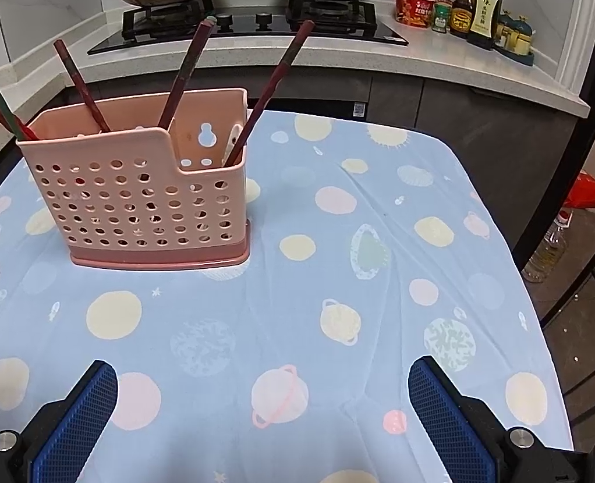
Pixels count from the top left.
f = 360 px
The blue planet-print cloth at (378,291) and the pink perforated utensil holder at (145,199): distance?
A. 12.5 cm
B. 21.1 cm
B
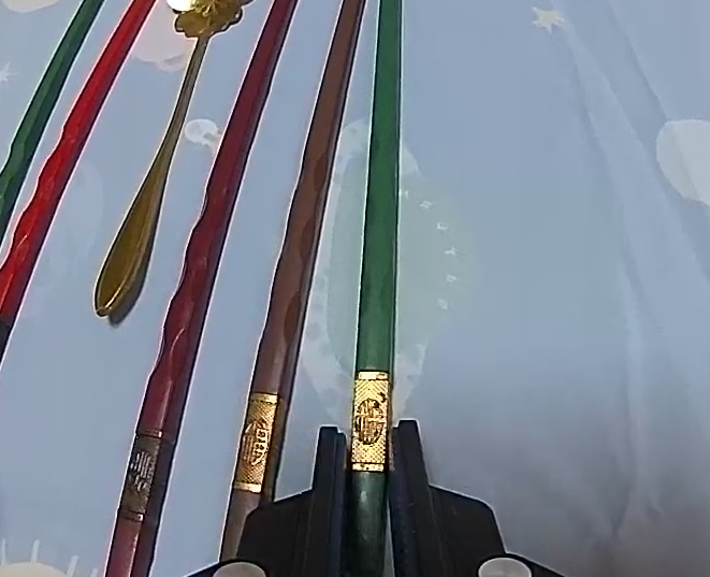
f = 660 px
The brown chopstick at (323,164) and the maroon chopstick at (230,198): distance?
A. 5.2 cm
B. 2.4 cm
B
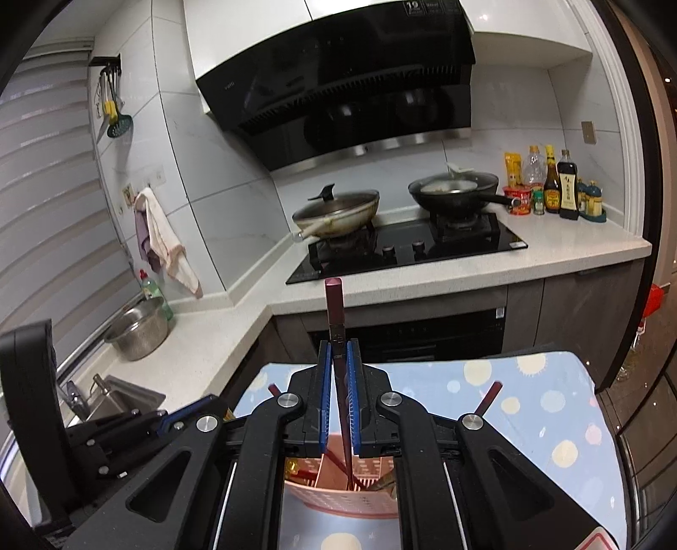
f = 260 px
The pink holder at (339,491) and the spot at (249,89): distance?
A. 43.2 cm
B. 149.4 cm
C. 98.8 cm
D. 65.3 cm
C
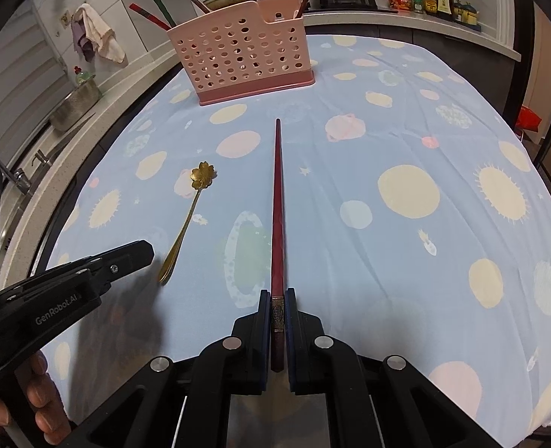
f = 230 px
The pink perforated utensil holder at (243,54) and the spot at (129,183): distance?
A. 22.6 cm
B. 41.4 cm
A
